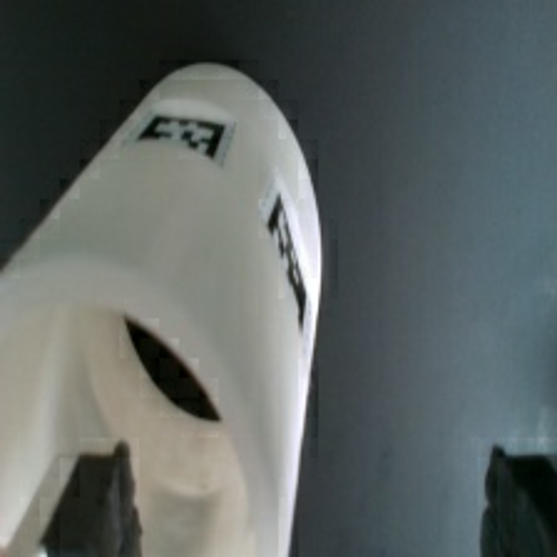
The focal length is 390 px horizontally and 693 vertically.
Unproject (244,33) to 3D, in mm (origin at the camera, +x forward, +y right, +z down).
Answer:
(148, -14, -51)

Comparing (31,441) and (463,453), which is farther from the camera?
(463,453)

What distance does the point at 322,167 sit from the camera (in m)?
0.155

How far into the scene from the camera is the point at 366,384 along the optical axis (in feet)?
0.553

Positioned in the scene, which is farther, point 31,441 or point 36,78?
point 36,78

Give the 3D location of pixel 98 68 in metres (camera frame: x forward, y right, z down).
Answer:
(0.151, -0.070, -0.044)

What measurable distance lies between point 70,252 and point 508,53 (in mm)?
152

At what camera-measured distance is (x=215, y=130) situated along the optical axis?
10.4 centimetres

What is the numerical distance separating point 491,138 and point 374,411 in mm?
77

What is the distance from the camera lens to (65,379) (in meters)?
0.115

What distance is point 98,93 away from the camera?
152 mm

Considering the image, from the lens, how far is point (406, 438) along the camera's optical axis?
0.172m

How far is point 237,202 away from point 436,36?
0.319 feet

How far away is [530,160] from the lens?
0.153 metres

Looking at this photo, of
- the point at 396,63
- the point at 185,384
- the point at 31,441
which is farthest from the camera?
the point at 185,384

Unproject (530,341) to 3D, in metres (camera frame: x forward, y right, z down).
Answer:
(0.164, 0.103, 0.016)

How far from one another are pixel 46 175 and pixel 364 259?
0.129m

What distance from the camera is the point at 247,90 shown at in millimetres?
137

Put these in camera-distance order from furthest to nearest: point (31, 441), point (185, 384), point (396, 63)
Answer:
point (185, 384), point (396, 63), point (31, 441)

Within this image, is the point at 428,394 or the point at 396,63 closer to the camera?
the point at 396,63

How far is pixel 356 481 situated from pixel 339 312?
4.6 cm

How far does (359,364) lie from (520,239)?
70 millimetres

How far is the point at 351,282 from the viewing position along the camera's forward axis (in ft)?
0.531
